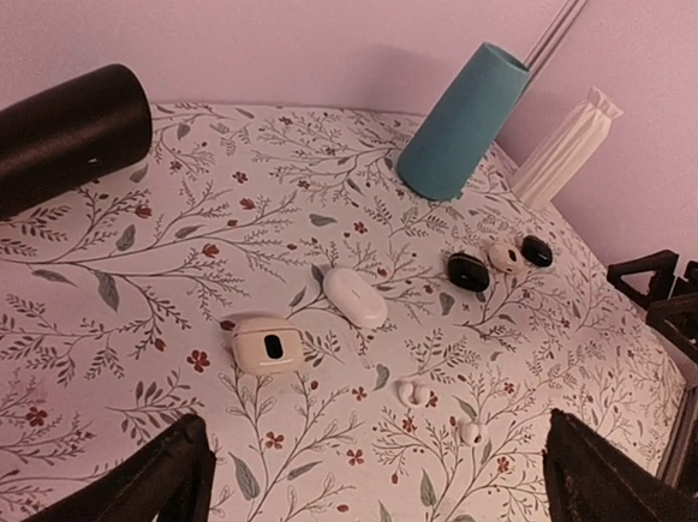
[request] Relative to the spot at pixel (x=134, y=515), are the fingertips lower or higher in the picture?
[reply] higher
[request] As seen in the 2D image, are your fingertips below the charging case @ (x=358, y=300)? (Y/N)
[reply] Y
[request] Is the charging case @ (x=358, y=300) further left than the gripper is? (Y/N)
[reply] Y
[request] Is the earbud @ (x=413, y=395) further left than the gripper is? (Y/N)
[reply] N
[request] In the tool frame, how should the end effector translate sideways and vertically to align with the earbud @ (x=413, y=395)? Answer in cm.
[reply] right by 3.0 cm, down by 18.1 cm
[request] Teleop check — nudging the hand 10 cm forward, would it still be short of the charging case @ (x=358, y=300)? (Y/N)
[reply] Y
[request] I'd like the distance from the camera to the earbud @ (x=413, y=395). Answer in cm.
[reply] about 33.2 cm
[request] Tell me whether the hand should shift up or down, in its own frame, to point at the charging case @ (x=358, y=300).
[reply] down
